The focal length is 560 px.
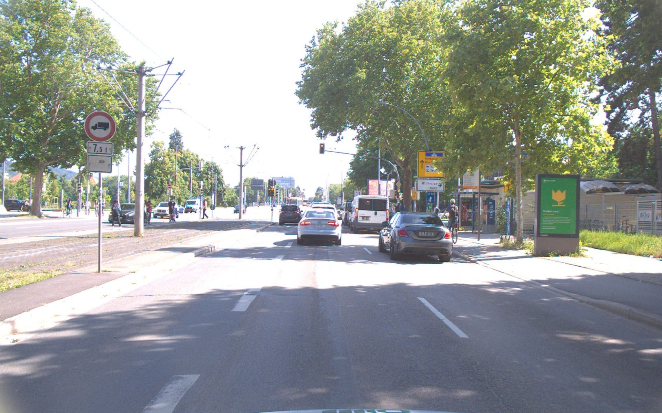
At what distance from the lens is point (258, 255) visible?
1754 centimetres

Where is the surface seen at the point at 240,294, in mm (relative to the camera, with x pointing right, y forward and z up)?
(-1652, 9627, -1505)

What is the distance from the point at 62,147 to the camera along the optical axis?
154 ft

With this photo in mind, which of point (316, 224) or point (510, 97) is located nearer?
point (510, 97)

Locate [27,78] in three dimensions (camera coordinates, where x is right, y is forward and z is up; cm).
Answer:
(-2605, 4701, 1000)

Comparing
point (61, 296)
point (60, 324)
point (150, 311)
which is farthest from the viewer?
point (61, 296)

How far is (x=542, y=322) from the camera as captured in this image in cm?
778

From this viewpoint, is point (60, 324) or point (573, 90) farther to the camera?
point (573, 90)

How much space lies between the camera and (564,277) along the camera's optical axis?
42.2 feet

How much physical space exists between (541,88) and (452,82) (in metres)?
3.53

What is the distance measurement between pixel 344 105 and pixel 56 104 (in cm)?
2541

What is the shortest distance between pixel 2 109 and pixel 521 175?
3831 centimetres

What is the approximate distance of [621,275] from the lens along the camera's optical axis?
12.5 meters

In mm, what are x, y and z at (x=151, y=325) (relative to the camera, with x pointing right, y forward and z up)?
(-2416, 7258, -1517)

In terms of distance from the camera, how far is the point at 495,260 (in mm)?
16805

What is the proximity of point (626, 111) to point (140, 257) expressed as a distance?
31319 mm

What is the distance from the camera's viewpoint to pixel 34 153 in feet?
145

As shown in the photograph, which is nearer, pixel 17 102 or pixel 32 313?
pixel 32 313

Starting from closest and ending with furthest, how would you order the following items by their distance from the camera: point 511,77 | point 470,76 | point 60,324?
point 60,324
point 511,77
point 470,76

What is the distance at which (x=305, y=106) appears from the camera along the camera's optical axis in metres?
40.4

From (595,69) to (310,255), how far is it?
37.2 feet

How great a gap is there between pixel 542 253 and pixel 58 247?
631 inches

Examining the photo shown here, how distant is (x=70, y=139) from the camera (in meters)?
46.9
